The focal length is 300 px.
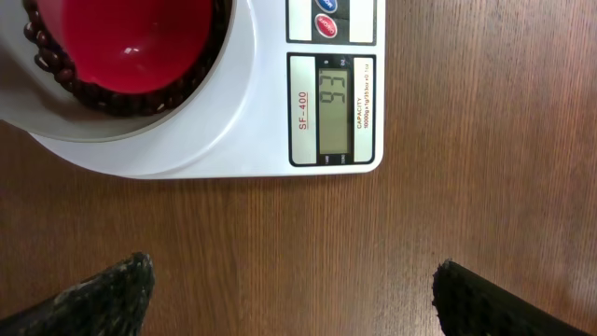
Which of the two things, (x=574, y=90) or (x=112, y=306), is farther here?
(x=574, y=90)

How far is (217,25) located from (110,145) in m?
0.087

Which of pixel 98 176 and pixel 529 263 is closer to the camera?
pixel 98 176

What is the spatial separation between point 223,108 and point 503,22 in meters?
0.200

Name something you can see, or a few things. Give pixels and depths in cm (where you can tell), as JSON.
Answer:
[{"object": "bowl", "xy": [121, 125]}, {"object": "scale display", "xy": [337, 103], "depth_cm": 18.9}, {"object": "scoop", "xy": [131, 42]}]

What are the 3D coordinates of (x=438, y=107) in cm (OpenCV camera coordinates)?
(9.8, -4.3, 21.2)

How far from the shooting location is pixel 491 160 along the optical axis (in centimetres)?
21.9

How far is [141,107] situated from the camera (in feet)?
0.507

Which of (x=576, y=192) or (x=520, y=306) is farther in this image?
(x=576, y=192)

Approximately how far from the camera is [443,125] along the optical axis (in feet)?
0.701

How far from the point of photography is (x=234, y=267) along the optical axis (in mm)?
219

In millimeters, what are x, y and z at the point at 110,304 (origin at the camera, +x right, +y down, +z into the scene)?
(-46, 33, 74)

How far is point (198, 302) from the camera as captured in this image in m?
0.221

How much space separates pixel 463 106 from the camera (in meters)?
0.213

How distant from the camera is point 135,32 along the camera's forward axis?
4.83 inches

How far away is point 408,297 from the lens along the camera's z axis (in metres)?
0.228

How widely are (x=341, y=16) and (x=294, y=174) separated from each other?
0.101 meters

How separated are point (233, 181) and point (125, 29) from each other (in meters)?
0.114
